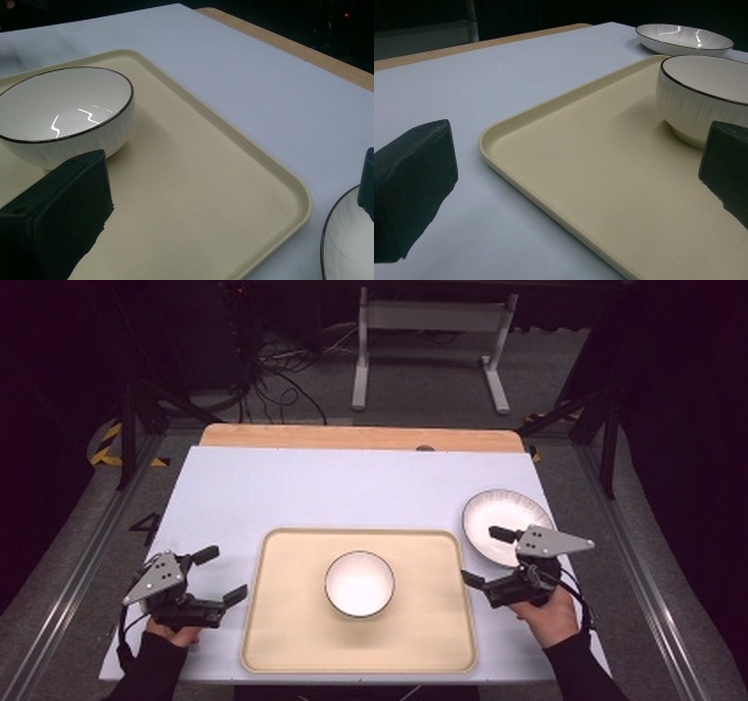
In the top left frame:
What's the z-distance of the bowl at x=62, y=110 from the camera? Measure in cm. 26.7 cm.
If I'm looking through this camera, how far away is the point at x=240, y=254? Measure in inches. 7.2 in.
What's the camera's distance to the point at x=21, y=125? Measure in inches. 9.4 in.
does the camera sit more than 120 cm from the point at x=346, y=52 Yes.
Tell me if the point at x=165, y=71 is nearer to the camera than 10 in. No.
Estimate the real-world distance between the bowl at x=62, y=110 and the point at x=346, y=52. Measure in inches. 78.2 in.
